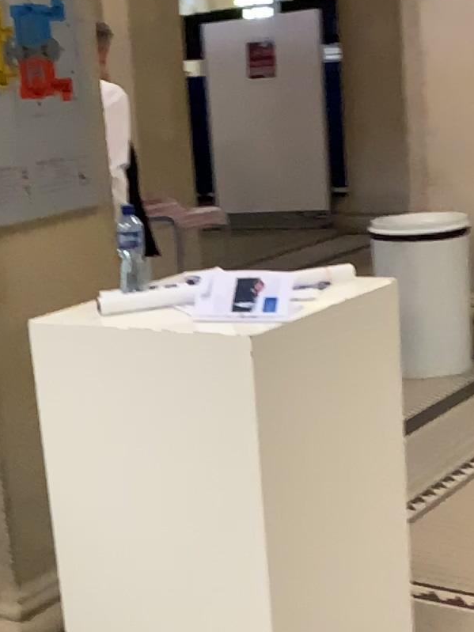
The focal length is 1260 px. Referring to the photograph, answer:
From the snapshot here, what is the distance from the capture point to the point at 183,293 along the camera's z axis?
2835 mm

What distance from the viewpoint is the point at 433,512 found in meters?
4.18

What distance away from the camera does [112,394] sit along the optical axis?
105 inches

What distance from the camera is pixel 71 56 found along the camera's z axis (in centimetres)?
322

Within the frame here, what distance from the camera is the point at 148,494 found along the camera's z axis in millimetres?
2669

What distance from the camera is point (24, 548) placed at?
122 inches

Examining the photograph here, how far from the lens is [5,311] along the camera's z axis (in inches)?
120

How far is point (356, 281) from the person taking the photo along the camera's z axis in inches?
111

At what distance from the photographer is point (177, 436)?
8.48 feet
